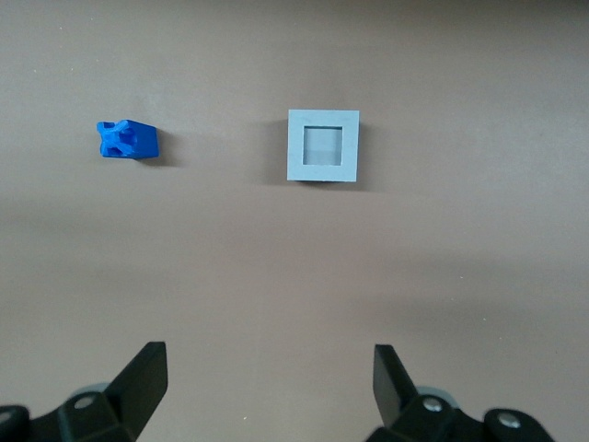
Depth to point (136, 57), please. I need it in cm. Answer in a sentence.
From the viewpoint of this photo, point (136, 57) is 53.2 cm away.
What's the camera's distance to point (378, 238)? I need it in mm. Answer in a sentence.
Relative to the camera, point (378, 238) sits at a depth of 554 mm.
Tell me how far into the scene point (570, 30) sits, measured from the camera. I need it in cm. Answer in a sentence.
From the lens, point (570, 30) is about 50.2 cm away.
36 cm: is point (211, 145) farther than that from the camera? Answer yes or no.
Yes
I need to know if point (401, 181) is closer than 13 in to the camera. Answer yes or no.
No
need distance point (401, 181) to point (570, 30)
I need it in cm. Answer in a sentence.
distance from point (401, 181) to point (570, 30) is roughly 31.4 cm
